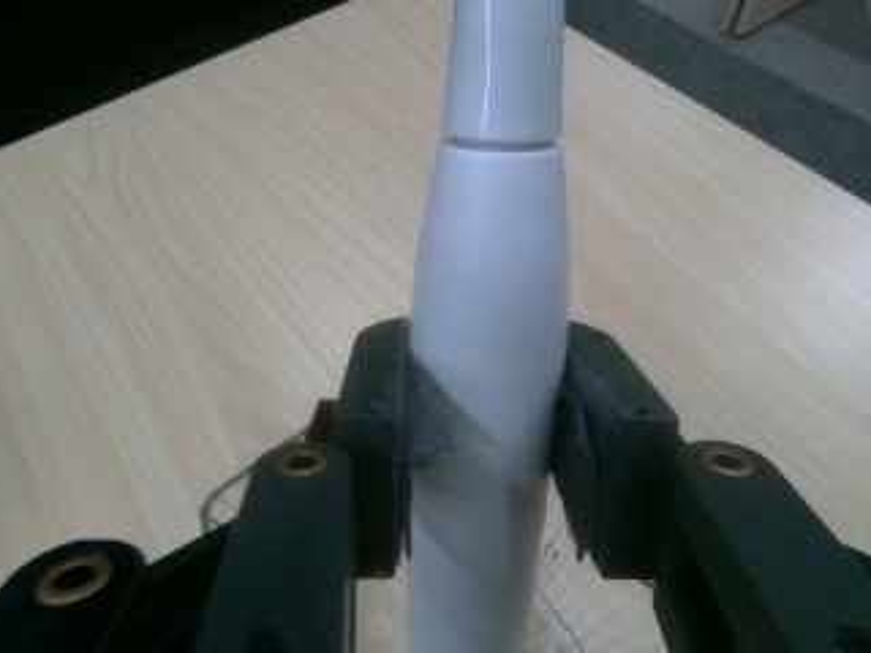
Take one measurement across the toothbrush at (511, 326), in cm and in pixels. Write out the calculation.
True span ≈ 2.3 cm
Endpoints: (412, 325), (567, 327)
Span in the image = √((567 - 412)² + (327 - 325)²) = 155 px
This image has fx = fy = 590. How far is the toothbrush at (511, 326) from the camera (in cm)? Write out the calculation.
Depth = focal length × true span / span in the image = 590 × 2.3 / 155 = 8.8 cm
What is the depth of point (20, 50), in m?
0.473
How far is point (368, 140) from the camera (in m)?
0.392
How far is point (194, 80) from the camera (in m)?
0.444
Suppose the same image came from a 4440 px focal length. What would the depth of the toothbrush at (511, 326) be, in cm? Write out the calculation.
Depth = focal length × true span / span in the image = 4440 × 2.3 / 155 = 65.9 cm
